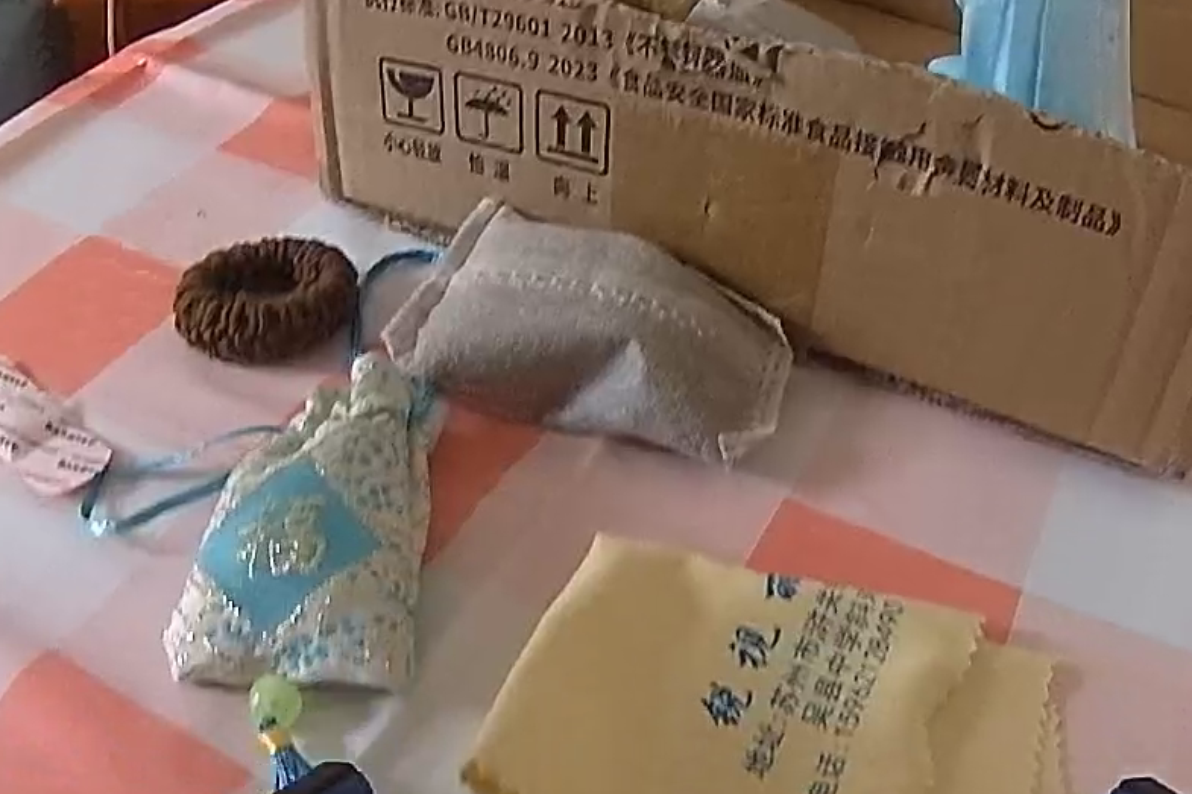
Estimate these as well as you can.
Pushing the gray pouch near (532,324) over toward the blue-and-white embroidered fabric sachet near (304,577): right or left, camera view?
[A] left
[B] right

[A] left

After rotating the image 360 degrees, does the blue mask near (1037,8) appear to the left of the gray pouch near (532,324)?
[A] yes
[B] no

[B] no

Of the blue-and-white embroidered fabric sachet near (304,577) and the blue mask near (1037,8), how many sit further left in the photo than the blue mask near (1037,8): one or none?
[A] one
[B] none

[A] one

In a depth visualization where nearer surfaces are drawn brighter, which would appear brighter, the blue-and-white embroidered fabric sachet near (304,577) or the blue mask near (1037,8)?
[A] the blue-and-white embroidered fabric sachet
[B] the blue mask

[A] the blue-and-white embroidered fabric sachet

